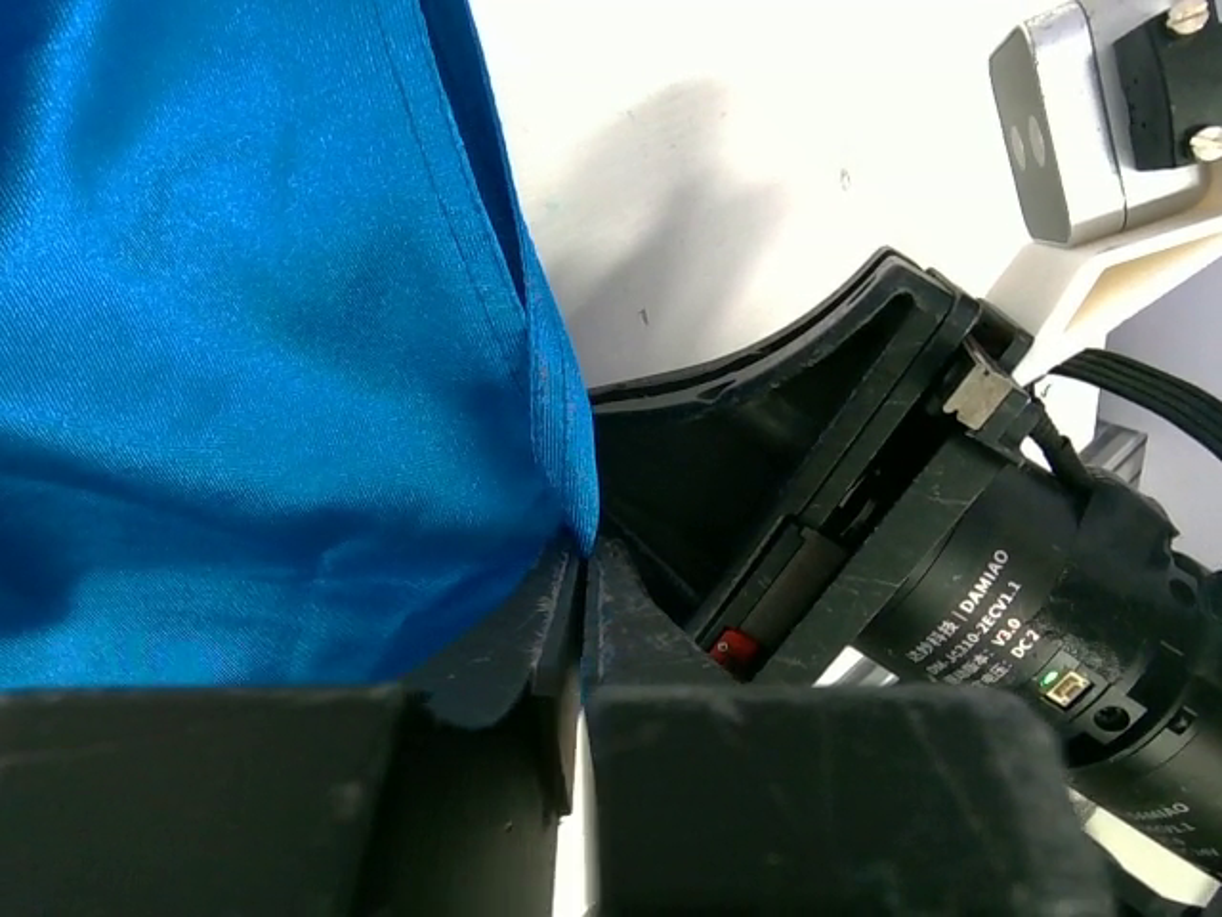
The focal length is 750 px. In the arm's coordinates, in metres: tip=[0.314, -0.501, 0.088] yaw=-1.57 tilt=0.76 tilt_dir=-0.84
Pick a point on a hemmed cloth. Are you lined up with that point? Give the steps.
Hemmed cloth: at (249, 325)
Spot straight below the gripper: (481, 473)
Gap right in the image ≈ -0.043 m
Gap up in the image ≈ 0.039 m
Image right, in the arm's axes = (cos(yaw), sin(yaw)) = (cos(-1.57), sin(-1.57)) = (0.001, -1.000)
Image up, in the arm's axes = (-sin(yaw), cos(yaw)) = (1.000, 0.001)
Move = gap right × image right + gap up × image up = -0.043 × (0.001, -1.000) + 0.039 × (1.000, 0.001) = (0.039, 0.043) m
New position = tip + move = (0.314, -0.501) + (0.039, 0.043) = (0.353, -0.458) m
Length of the move = √(0.039² + 0.043²) = 0.058 m
Lined up (within 0.02 m)? 0.058 ≥ 0.02, so no
